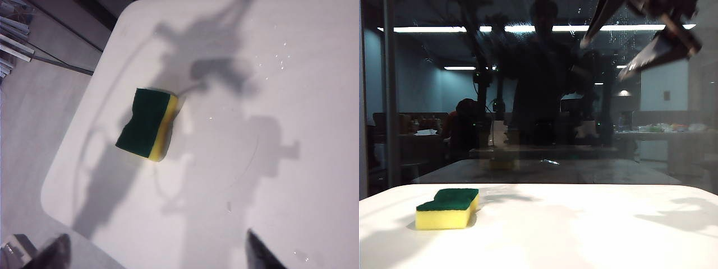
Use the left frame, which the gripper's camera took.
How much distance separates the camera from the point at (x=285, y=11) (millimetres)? 345mm.
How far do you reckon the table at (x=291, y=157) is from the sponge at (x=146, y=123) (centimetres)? 21cm.
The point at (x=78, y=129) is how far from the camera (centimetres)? 52cm.
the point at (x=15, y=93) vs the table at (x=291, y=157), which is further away The point at (x=15, y=93).
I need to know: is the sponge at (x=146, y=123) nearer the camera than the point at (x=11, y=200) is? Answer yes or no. Yes.
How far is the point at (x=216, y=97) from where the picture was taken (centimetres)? 36cm.
